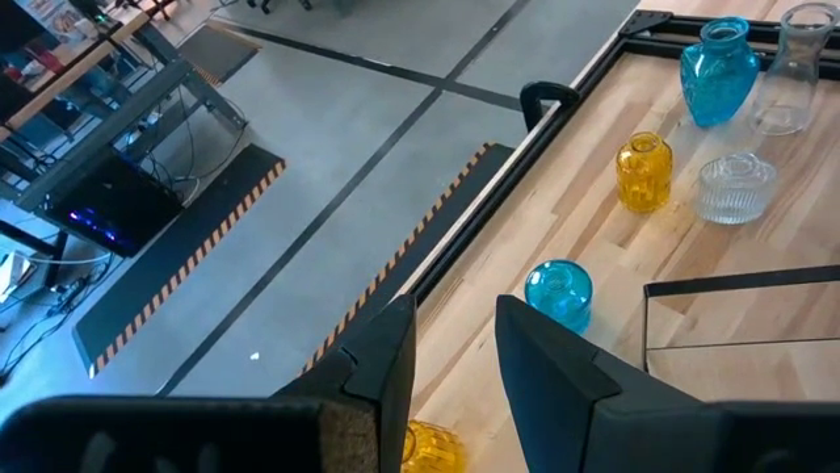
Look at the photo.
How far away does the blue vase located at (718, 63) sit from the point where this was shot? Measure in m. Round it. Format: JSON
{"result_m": 0.50}
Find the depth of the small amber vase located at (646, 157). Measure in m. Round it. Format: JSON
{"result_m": 0.48}
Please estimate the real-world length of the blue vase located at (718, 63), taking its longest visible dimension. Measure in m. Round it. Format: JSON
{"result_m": 0.12}
